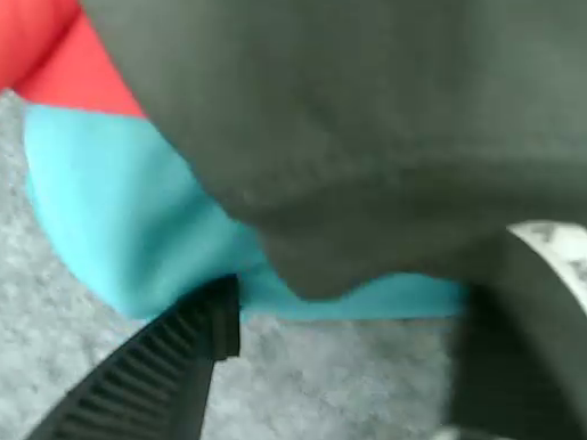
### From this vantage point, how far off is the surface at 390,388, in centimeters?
15.2 cm

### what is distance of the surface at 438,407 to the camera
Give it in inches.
6.0 in

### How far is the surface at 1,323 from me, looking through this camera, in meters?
0.149 m

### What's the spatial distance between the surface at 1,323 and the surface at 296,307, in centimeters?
8.8 cm

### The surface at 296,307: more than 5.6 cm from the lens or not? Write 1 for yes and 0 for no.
1

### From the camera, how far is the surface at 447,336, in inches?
5.9 in

